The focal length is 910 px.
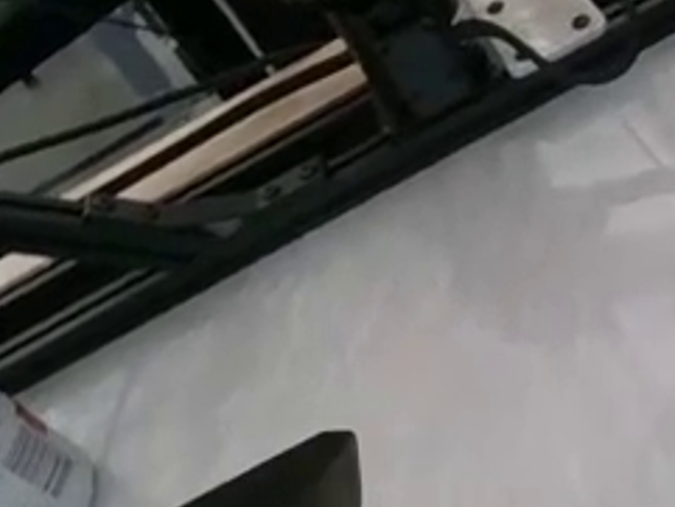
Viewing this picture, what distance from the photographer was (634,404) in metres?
0.285

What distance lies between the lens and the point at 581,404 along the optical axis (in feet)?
0.975

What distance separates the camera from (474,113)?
425 millimetres

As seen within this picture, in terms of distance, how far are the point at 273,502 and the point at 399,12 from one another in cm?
34.5

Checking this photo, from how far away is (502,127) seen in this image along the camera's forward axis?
43.0 cm

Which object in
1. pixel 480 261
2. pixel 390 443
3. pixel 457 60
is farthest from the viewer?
pixel 457 60

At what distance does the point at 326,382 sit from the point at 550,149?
0.466ft

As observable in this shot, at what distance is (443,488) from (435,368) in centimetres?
5.4

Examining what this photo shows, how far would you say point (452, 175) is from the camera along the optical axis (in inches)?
16.69

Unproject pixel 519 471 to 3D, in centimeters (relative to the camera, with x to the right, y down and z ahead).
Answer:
(6.0, 7.3, 29.3)

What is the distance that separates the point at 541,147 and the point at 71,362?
0.827 feet

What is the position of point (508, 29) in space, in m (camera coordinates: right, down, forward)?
(0.082, -0.107, 0.430)

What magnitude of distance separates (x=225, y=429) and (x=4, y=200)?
14.4cm

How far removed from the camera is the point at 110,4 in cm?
80.8

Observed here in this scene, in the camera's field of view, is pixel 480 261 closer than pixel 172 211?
Yes

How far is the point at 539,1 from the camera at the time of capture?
0.436m

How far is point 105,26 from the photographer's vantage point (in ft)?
2.689

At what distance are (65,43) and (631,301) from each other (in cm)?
61.3

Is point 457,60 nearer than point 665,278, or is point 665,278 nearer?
point 665,278

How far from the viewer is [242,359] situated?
41.3cm

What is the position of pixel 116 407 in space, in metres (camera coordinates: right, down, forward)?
(-0.096, 0.070, 0.437)

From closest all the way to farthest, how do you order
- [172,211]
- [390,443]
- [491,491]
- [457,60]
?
1. [491,491]
2. [390,443]
3. [457,60]
4. [172,211]
